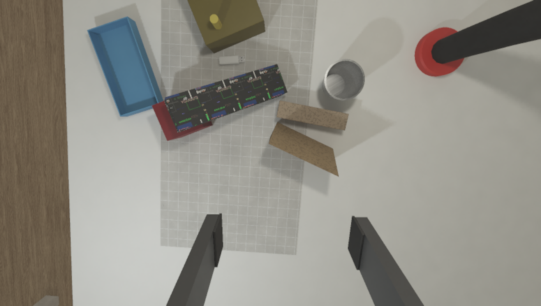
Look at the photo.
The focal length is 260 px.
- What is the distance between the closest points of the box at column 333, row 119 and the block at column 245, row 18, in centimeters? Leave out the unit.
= 13.8
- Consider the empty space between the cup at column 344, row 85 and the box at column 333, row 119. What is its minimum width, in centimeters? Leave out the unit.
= 2.4
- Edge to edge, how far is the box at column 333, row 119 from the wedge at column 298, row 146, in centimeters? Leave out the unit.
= 1.0
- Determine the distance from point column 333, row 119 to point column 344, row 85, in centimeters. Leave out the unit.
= 8.1
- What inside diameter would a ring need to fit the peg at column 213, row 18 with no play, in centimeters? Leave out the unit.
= 1.4
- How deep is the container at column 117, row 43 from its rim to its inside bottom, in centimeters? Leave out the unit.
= 2.6
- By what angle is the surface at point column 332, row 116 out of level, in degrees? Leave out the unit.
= 0
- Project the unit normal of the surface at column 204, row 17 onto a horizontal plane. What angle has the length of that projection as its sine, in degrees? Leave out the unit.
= 0
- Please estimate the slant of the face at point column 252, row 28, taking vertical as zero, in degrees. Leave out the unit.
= 1
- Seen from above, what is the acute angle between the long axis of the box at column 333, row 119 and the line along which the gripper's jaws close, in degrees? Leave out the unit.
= 10
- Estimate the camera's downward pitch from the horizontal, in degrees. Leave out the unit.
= 82
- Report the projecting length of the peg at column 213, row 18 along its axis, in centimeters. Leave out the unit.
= 3.2
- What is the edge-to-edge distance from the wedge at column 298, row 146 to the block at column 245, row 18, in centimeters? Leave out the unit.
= 17.6
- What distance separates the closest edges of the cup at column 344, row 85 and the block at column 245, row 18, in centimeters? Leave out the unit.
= 14.1
